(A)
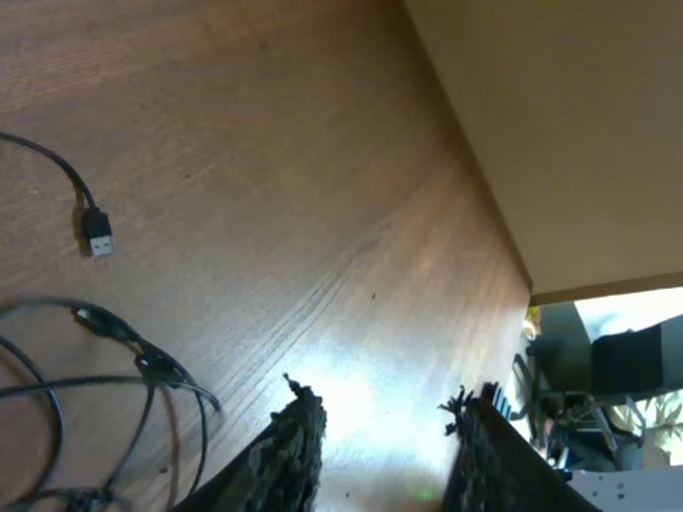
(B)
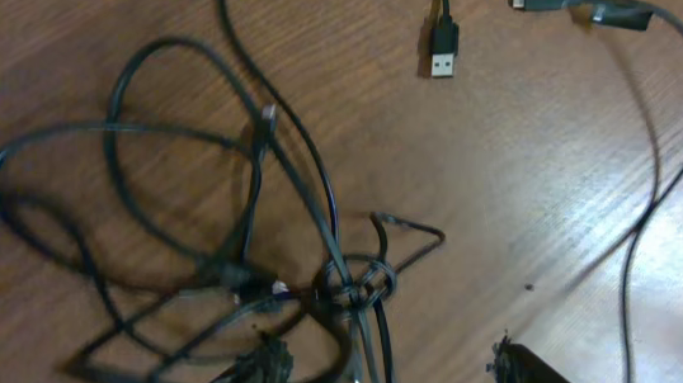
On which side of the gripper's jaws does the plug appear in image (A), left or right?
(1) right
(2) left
(2) left
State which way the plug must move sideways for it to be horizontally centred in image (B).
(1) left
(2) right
(1) left
